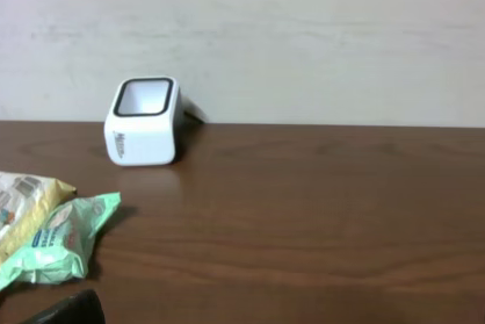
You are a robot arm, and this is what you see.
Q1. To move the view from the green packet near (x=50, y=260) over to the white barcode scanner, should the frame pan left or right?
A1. Right.

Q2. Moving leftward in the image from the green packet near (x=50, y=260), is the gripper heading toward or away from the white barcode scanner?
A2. Away from.

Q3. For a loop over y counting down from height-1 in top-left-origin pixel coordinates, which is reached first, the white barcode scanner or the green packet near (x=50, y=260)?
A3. The green packet.

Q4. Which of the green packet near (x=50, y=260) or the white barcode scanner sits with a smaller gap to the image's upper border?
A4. The white barcode scanner.

